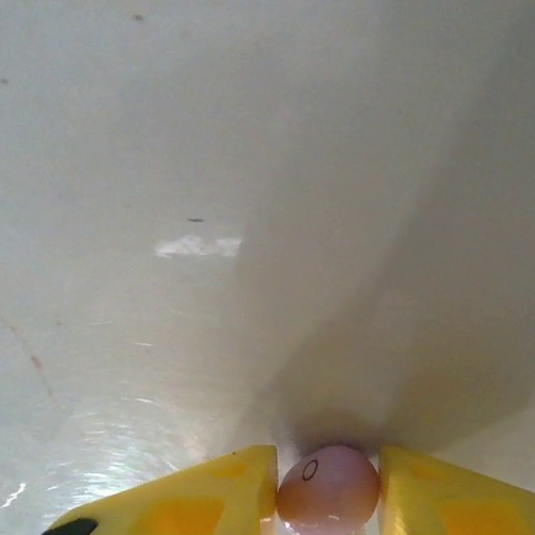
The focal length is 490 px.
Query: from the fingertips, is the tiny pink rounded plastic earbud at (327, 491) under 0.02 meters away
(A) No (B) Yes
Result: B
